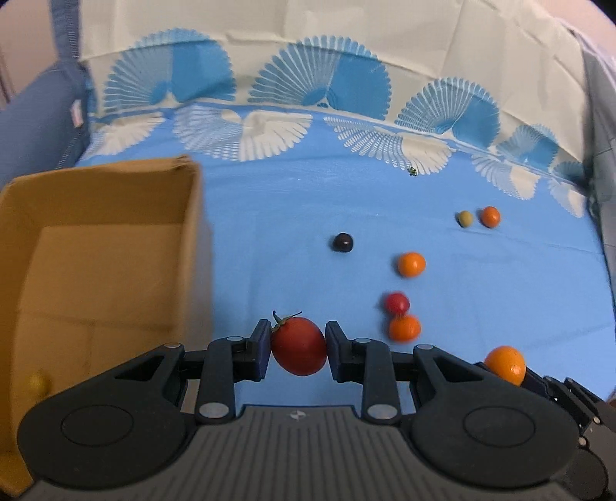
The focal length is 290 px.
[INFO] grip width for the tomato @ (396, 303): 2.8 cm
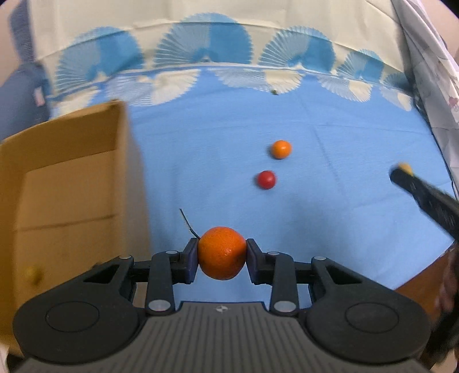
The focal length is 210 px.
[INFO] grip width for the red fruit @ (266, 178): 3.2 cm
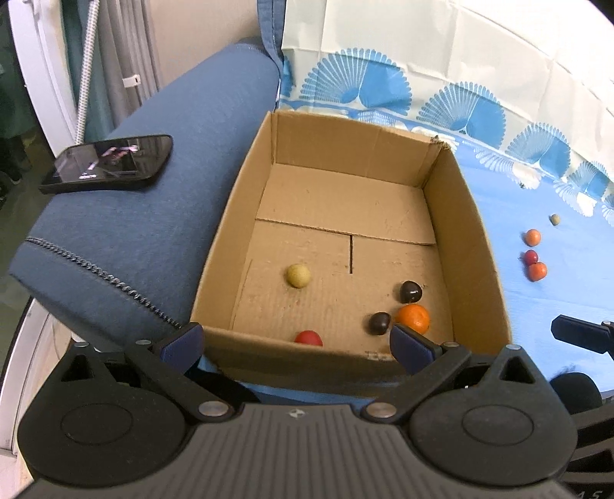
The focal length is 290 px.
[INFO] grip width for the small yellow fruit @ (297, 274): 2.9 cm
